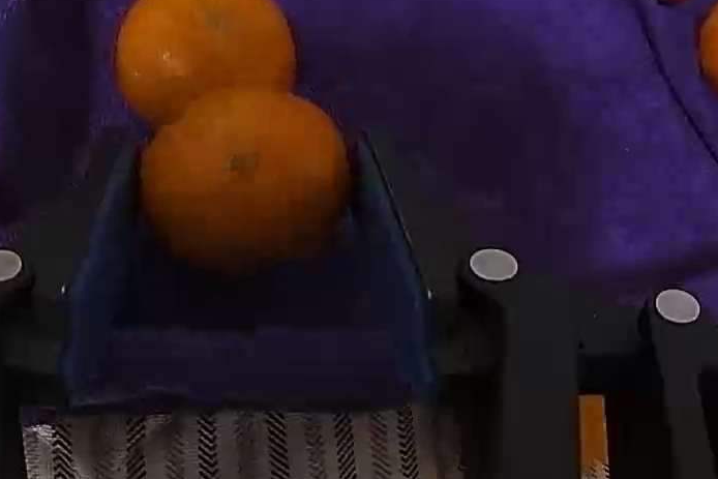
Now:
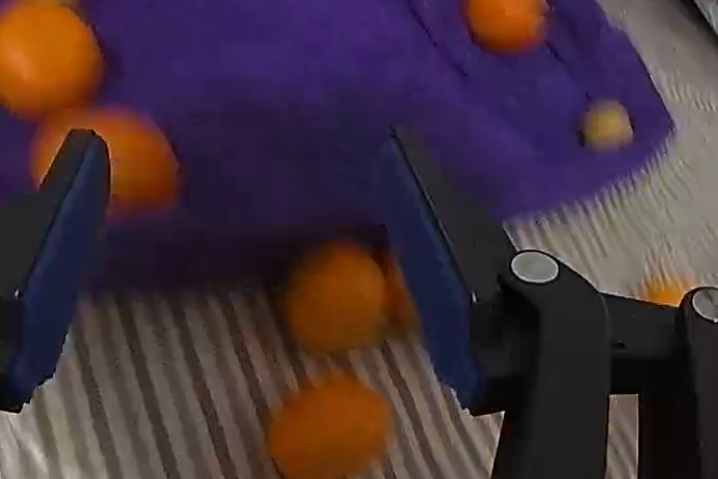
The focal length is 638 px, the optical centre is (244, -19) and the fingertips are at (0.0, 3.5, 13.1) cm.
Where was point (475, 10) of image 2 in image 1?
[709, 40]
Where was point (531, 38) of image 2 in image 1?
out of view
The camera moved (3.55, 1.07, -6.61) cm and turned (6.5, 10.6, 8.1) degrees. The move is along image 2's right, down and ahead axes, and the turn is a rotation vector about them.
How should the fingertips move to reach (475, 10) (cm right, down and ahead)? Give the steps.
In image 1: (709, 40)
Lens distortion: too large to triangulate
Estimated depth ≈ 29.4 cm
Right of the camera ≈ 11.1 cm
Down from the camera ≈ 1.4 cm
Offset = (right, down, depth) − fingertips = (11.1, 1.4, 29.4) − (0.0, 3.5, 13.1) = (11.1, -2.1, 16.3) cm
Between the fingers? no
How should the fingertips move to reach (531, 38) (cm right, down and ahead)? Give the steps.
In image 1: out of view, so can't triangulate
Estimated depth ≈ 28.6 cm
Right of the camera ≈ 13.9 cm
Down from the camera ≈ 2.8 cm
Offset = (right, down, depth) − fingertips = (13.9, 2.8, 28.6) − (0.0, 3.5, 13.1) = (13.9, -0.7, 15.5) cm
Between the fingers? no
